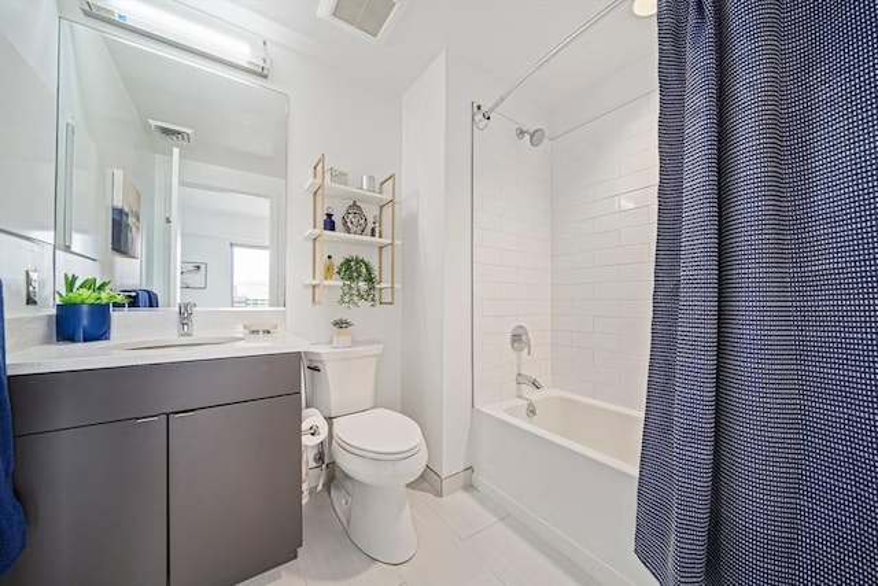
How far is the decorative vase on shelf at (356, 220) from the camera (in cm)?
202.9
